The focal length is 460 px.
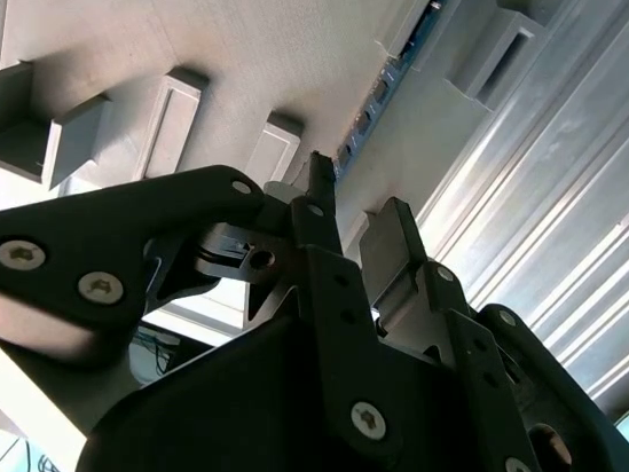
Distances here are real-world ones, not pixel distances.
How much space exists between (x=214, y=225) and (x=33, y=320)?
4.6cm

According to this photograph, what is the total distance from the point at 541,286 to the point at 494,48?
0.498 ft

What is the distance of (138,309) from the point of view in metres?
0.071

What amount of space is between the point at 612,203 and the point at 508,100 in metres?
0.085

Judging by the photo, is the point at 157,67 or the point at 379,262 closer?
the point at 379,262

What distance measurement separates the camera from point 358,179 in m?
0.227

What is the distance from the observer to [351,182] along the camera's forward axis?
9.00 inches

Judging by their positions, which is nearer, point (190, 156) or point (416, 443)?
point (416, 443)

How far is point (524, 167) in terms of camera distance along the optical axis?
8.89 inches

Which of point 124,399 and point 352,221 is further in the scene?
point 352,221

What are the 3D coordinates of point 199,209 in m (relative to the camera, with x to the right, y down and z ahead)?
(-0.025, -0.006, 0.099)

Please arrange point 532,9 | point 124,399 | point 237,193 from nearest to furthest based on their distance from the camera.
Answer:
point 124,399
point 237,193
point 532,9

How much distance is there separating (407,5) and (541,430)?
15.4 centimetres

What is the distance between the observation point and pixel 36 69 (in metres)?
0.204

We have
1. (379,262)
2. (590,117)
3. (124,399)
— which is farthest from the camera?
(590,117)

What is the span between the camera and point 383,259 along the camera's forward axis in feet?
0.479

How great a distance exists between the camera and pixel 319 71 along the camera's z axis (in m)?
0.199

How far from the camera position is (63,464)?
0.065 meters

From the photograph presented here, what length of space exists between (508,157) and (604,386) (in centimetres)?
19.3

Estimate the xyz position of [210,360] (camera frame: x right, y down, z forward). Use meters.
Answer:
(-0.016, 0.020, 0.072)

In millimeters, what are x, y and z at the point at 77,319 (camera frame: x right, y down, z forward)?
(-34, 12, 65)

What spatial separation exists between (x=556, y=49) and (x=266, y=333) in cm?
19.1

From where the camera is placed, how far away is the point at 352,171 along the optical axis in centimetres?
22.5
